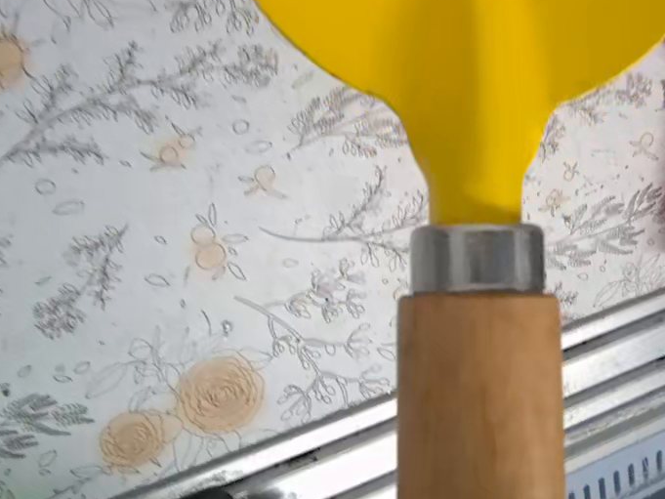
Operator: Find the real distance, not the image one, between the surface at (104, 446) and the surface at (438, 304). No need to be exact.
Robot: I'd say 29 centimeters.
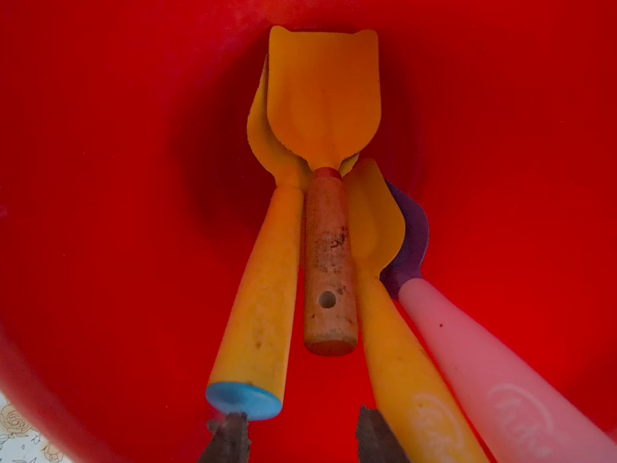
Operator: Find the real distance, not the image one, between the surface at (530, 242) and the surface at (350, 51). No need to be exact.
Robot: I'd say 10 centimeters.
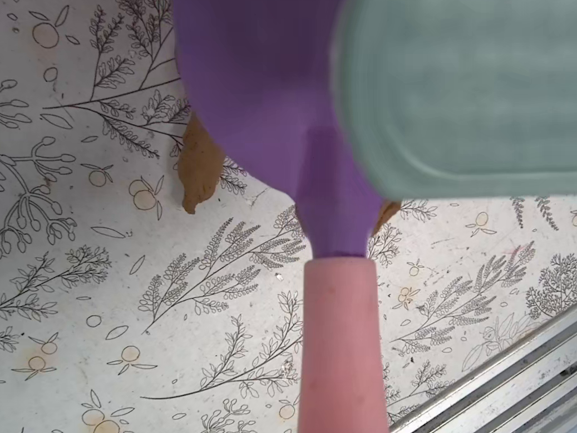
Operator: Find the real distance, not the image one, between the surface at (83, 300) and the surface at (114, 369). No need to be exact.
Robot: I'd say 4 centimeters.
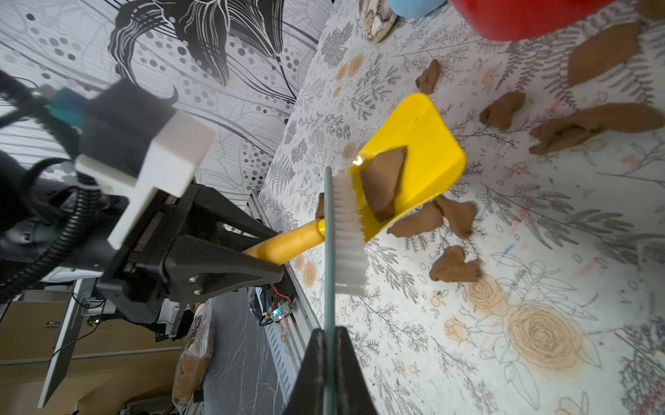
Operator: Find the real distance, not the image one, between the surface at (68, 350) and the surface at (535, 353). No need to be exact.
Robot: I'd say 114 centimeters.
